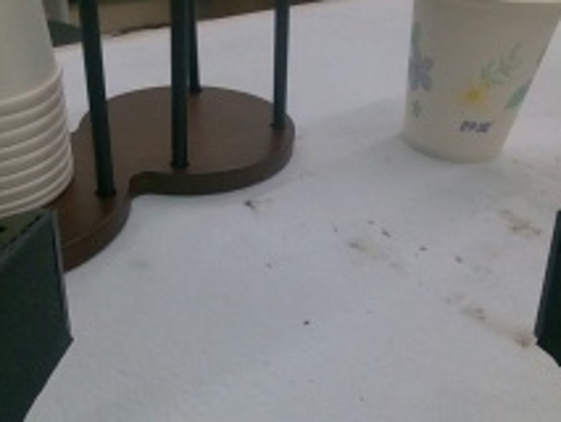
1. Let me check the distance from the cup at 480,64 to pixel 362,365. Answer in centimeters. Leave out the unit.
16.6
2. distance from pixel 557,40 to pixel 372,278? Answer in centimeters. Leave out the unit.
43.6
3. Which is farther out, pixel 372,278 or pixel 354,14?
pixel 354,14
